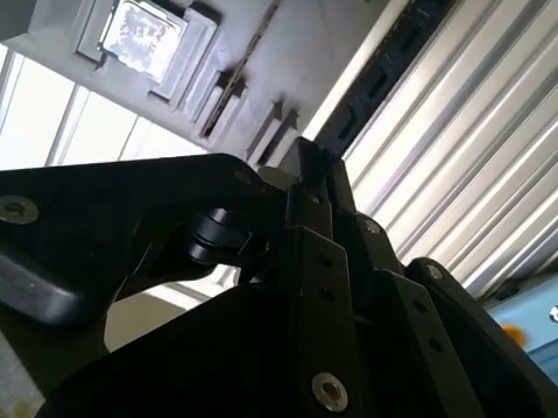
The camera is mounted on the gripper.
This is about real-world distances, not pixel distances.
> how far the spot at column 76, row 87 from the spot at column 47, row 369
24.4 cm
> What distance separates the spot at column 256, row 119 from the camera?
27.0 cm
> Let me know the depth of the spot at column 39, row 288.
6.7 cm
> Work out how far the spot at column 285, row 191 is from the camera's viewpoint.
12.0 cm
